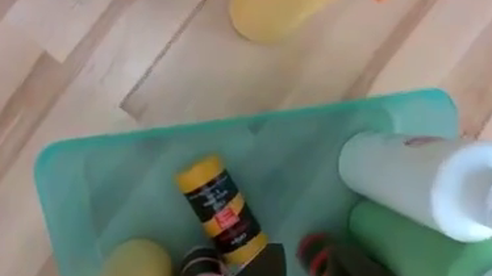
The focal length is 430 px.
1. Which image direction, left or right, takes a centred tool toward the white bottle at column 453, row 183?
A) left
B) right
B) right
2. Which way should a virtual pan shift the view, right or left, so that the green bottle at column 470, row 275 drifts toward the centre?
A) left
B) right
B) right
